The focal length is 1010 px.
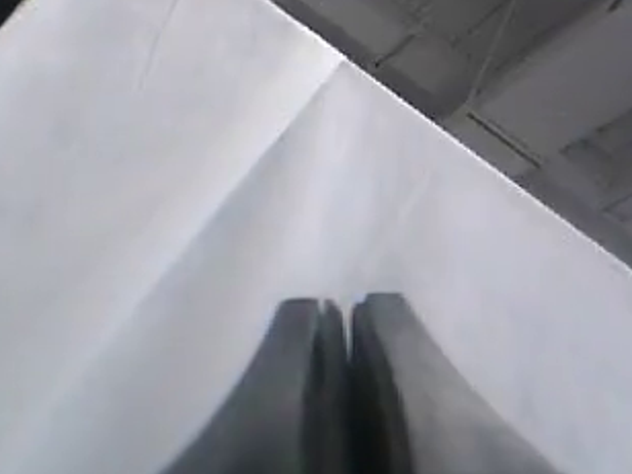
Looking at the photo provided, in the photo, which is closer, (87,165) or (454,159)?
(87,165)

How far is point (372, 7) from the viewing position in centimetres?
411.9

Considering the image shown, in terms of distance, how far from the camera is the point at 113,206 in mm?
714

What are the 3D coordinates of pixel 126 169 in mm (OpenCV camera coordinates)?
(-135, -49, 723)

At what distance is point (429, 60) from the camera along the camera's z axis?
14.016 ft

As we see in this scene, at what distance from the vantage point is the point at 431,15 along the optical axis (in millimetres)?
4085

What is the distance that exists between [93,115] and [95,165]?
36mm

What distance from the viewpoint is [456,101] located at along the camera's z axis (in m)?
4.425

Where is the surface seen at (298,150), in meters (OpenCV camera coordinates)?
(-0.013, -0.066, 0.765)

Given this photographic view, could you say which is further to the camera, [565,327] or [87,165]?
[565,327]

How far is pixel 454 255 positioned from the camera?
0.812 m

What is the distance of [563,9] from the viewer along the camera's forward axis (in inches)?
145.91

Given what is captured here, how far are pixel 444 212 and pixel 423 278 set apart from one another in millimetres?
61

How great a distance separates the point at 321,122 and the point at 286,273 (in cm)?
12.9

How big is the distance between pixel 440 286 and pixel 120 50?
1.003 feet

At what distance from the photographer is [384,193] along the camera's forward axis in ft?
2.595

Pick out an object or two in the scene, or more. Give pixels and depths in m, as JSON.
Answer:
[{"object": "white sheet", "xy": [200, 314], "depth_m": 0.713}]

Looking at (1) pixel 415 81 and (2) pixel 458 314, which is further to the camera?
(1) pixel 415 81
